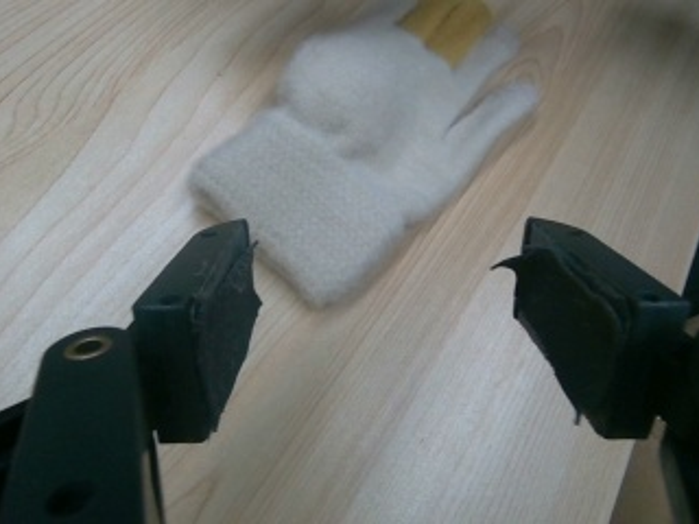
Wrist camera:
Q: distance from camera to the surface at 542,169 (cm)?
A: Estimated at 23.3 centimetres.
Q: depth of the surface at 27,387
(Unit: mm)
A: Looks like 152 millimetres.
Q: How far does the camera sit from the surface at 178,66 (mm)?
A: The camera is 218 millimetres from the surface at 178,66.
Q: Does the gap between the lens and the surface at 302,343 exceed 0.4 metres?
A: No
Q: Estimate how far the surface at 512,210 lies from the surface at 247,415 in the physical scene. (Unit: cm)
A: Best guess: 14.6 centimetres.
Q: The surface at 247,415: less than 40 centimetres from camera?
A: Yes
